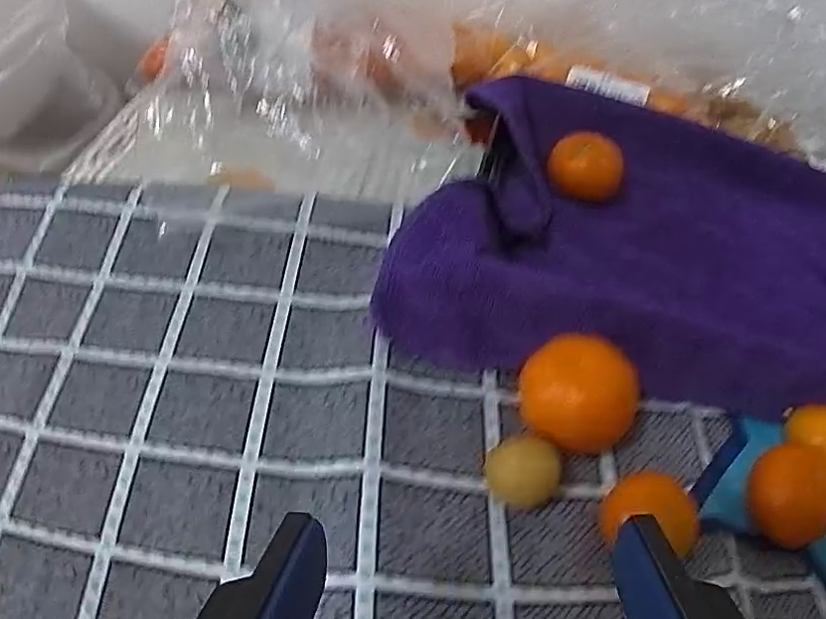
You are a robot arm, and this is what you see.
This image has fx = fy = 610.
1. To touch the smaller orange seen at (587, 162), would the camera have to travel farther than the yellow-green fruit seen at (521, 467) is from it?
yes
2. Suppose the image is a map with north at the bottom. Is the smaller orange seen at (587, 162) north of the yellow-green fruit seen at (521, 467)?
no
3. Sorting items by how far they are from the camera, closest first, does the large orange seen at (577, 382) come after the smaller orange seen at (587, 162)?
no
